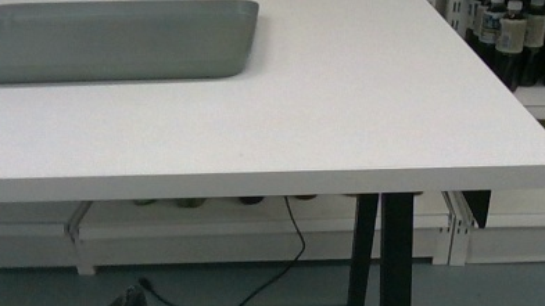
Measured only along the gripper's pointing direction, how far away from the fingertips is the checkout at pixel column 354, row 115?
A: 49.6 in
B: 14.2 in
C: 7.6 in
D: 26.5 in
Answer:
B
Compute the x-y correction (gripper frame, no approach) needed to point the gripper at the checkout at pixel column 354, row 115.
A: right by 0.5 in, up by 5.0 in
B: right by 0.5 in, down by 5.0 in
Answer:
B
